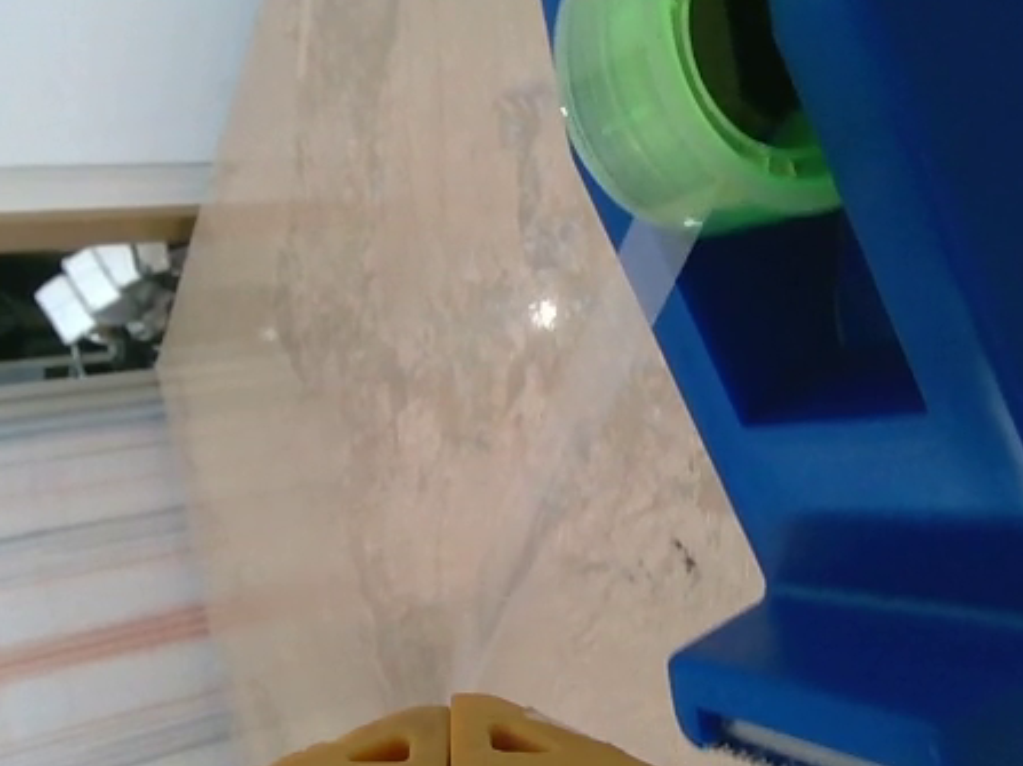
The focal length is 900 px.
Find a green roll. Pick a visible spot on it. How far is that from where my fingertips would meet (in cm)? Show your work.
Where the fingertips would meet: pixel (456, 742), depth ≈ 9.4 cm
Green roll: pixel (680, 108), depth ≈ 9.7 cm
Forward = object depth - fingertip depth = 9.7 - 9.4 = 0.3 cm
Right of the fingertips ≈ 2.4 cm
Down from the fingertips ≈ -6.7 cm
Total distance = √(forward² + right² + down²) = √(0.3² + 2.4² + (-6.7)²) = 7.1 cm
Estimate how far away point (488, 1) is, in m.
0.27
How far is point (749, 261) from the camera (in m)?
0.12
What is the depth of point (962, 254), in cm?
9.0
